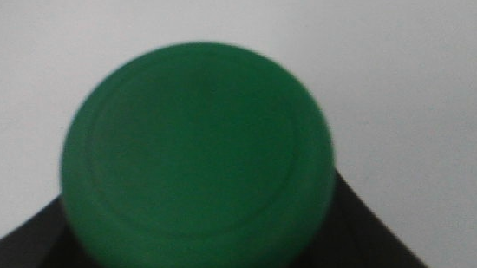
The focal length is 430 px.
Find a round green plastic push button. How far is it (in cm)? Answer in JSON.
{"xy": [198, 169], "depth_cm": 6.6}
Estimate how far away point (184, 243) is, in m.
0.06
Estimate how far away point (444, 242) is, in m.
0.12
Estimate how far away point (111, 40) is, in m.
0.18
